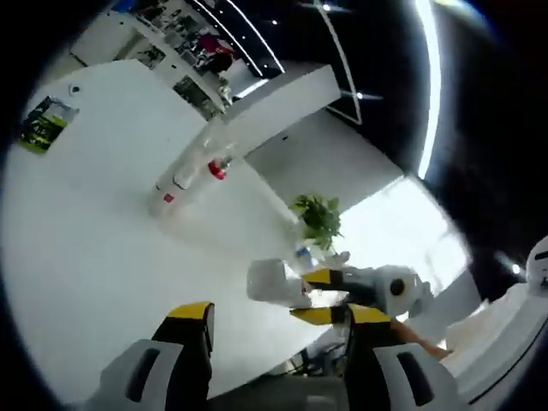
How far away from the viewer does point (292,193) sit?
2.91 meters
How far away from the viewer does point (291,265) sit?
0.81 meters
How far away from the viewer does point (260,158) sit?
3.44 meters
